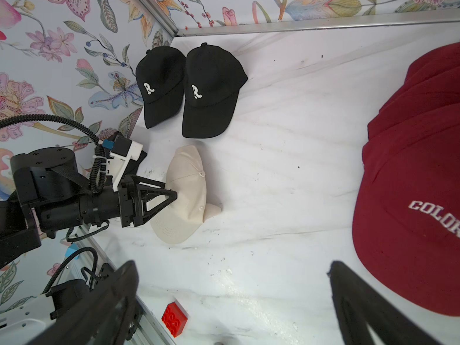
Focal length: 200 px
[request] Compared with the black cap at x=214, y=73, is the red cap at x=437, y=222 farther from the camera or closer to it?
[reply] closer
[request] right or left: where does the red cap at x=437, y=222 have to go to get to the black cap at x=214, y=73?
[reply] left
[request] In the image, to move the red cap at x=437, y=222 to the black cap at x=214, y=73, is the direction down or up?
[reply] up
